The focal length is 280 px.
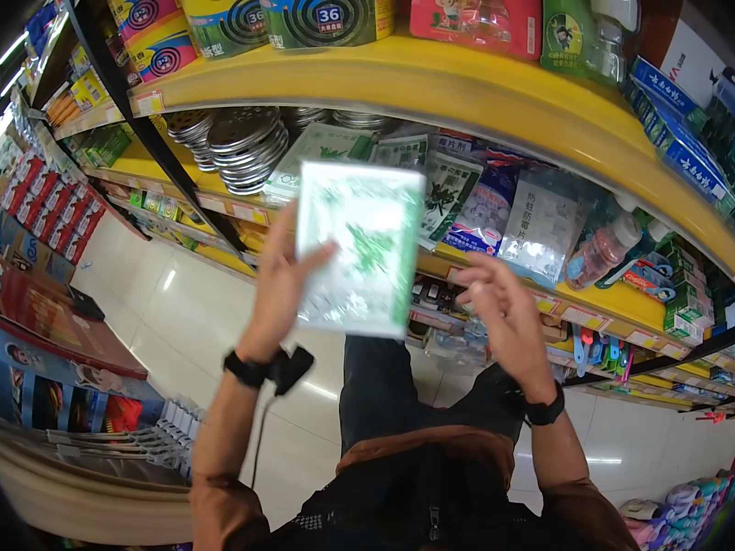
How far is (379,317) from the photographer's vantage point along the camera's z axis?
32.2 centimetres

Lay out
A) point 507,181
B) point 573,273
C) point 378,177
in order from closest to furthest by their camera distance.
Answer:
1. point 378,177
2. point 573,273
3. point 507,181

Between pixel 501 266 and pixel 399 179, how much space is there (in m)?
0.145

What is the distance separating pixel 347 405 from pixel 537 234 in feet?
1.504

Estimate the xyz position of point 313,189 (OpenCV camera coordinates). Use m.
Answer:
(-0.057, -0.090, 0.284)

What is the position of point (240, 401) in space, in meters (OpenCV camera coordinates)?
(-0.143, 0.141, 0.272)

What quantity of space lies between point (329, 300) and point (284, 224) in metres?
0.097

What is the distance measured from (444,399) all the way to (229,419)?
2.890 feet

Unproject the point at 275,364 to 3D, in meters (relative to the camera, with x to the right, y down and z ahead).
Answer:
(-0.106, 0.102, 0.303)

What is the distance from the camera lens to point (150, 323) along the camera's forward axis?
119.6 cm

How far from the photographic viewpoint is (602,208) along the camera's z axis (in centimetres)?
30.5

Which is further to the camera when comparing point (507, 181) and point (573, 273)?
point (507, 181)

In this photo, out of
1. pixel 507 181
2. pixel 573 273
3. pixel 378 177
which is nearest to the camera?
pixel 378 177

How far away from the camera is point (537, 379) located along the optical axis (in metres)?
0.237

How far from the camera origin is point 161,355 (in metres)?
1.086

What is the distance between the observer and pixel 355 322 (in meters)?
0.322

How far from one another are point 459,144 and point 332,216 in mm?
288

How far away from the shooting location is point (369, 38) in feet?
0.636

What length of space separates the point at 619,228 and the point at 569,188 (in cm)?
13.9

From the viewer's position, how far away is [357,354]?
1.902 feet

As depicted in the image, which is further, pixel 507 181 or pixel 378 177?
pixel 507 181

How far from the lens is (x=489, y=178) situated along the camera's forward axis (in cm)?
40.3
